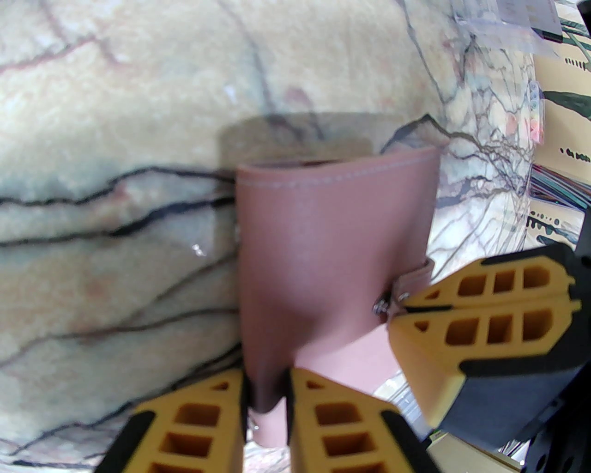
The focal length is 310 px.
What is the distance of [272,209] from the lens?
6.3 cm

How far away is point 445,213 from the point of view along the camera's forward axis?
0.474ft

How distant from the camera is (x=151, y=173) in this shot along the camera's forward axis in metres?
0.060

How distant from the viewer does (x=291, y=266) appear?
6.9 centimetres

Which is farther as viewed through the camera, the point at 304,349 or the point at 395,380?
the point at 395,380

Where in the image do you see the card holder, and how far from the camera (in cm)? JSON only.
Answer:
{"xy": [331, 239], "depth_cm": 7.3}

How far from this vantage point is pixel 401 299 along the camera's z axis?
0.096m

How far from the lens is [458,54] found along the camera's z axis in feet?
0.389

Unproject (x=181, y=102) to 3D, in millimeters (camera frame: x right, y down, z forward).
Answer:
(-18, -26, 59)

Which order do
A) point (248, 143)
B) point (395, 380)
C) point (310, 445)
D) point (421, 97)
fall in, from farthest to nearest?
point (395, 380) > point (421, 97) > point (248, 143) > point (310, 445)

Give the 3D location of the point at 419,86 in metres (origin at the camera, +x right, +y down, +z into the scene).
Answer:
(0.061, -0.057, 0.103)

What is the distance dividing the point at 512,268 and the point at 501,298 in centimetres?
1.3

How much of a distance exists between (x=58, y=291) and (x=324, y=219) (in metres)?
0.062

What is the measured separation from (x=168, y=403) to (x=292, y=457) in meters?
0.037

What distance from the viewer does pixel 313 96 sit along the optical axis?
0.252 ft

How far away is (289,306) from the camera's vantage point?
7.4 centimetres

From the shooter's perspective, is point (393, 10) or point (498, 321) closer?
point (498, 321)

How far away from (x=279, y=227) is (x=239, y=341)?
0.042 metres

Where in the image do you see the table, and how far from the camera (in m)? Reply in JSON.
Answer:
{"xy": [115, 115], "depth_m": 0.052}
